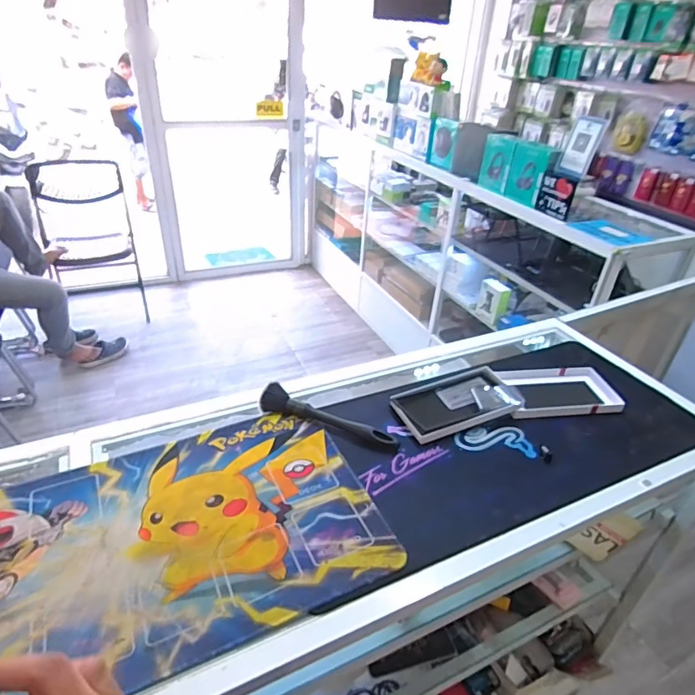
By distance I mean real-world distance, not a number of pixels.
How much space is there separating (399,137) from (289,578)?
2.16 metres

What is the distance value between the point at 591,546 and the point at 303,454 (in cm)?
49.6

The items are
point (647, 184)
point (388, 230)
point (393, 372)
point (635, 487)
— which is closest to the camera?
point (635, 487)

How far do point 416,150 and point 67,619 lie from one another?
84.09 inches

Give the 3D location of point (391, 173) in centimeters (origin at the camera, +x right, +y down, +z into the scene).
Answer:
(22.4, -89.1, 249.5)

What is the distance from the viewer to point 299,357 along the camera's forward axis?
2.59 m

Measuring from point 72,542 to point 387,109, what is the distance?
7.447 feet

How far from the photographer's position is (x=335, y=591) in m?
0.50

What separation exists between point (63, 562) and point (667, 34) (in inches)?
101.94

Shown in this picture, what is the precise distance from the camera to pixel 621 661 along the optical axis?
1.39m

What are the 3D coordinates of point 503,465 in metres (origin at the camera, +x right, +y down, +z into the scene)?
(0.215, 0.163, 0.672)

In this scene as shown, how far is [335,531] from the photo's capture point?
0.56 metres

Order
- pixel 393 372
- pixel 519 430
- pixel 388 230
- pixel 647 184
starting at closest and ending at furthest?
pixel 519 430 < pixel 393 372 < pixel 647 184 < pixel 388 230

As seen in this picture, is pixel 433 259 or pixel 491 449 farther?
pixel 433 259

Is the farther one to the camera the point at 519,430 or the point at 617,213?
the point at 617,213

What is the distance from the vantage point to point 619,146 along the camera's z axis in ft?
7.46

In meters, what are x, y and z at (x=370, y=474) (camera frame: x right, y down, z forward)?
(0.030, 0.167, 0.641)

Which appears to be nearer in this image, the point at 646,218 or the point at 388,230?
the point at 646,218

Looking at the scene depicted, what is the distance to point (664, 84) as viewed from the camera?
201.7 cm

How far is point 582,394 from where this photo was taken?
0.79 metres

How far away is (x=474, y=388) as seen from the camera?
764mm

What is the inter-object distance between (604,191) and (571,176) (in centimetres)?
116.5

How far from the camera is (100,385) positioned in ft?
7.73
